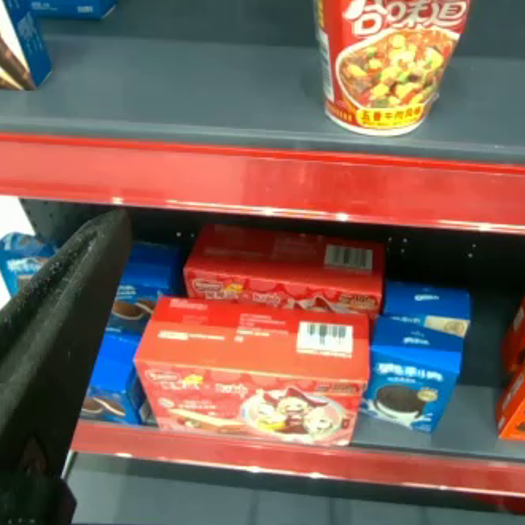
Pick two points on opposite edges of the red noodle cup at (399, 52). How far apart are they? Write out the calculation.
Real size ≈ 7.3 cm
Edge pixels: (322, 52), (452, 52)
Apparent size = 452 - 322 = 130 px
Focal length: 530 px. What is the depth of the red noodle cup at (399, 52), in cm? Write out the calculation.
Depth = focal length · real size / apparent size = 530 · 7.3 / 130 = 29.8 cm
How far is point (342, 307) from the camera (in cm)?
59.5
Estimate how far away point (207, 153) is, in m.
0.322
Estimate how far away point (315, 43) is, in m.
0.409
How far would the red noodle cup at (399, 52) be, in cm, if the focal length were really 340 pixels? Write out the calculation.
Depth = focal length · real size / apparent size = 340 · 7.3 / 130 = 19.1 cm
